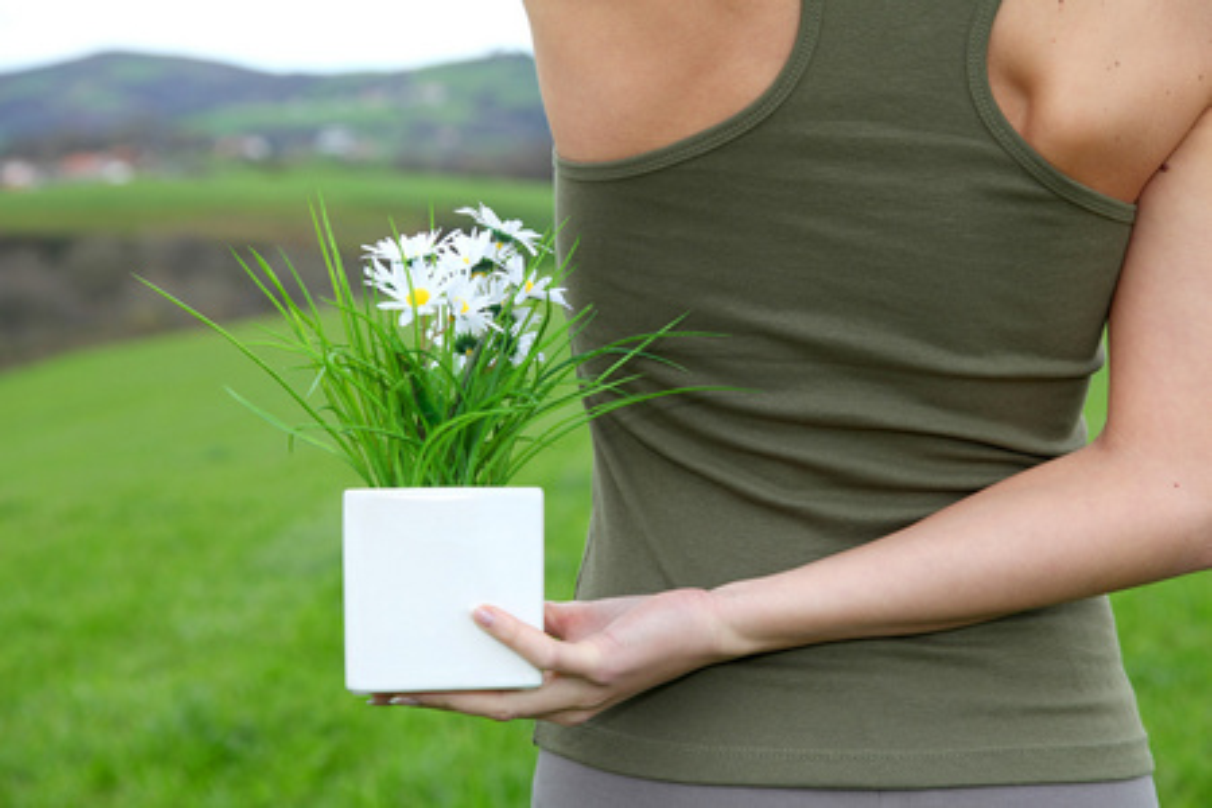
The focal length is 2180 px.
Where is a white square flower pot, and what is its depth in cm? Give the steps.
Pixel: (440, 585)
Opposite edges: (378, 690), (496, 488)
Span in the image = √((496 − 378)² + (690 − 488)²) = 234 px
Actual span ≈ 11.0 cm
Distance = focal length × actual span ÷ span in the image = 2180 × 11.0 ÷ 234 = 102.5 cm
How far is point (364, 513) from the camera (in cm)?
102.3
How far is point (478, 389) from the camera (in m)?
1.085
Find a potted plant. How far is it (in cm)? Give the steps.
Pixel: (440, 432)
Opposite edges: (434, 232), (440, 685)
Span in the image = √((440 − 434)² + (685 − 232)²) = 453 px
Actual span ≈ 22.3 cm
Distance = focal length × actual span ÷ span in the image = 2180 × 22.3 ÷ 453 = 107.3 cm
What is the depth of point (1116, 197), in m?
1.014
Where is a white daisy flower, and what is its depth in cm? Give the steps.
Pixel: (502, 227)
Opposite edges: (459, 208), (534, 246)
Span in the image = √((534 − 459)² + (246 − 208)²) = 84 px
Actual span ≈ 4.4 cm
Distance = focal length × actual span ÷ span in the image = 2180 × 4.4 ÷ 84 = 114.2 cm
